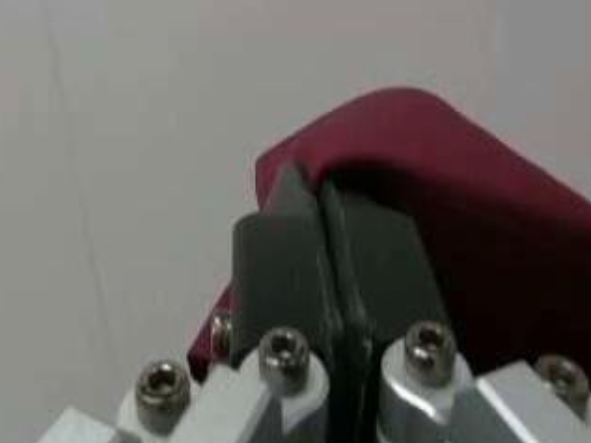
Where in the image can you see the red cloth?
(461,174)

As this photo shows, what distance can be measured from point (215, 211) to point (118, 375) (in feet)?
0.51

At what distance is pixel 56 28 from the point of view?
1.864 feet

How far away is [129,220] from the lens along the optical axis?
59.1cm

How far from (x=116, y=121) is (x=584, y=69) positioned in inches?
21.52

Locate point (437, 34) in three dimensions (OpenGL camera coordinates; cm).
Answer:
(15.7, 15.7, -68.7)

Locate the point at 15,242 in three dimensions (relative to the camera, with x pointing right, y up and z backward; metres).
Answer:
(-0.264, -0.015, -0.554)

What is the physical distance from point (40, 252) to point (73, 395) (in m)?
0.11

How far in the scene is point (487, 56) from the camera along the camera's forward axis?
2.316ft

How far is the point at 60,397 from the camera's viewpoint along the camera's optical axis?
0.57m

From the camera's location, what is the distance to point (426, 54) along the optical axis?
0.68 m

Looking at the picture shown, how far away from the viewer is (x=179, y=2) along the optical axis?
1.985ft

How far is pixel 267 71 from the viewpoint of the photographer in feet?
2.07

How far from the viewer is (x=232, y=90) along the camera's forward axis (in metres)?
0.62
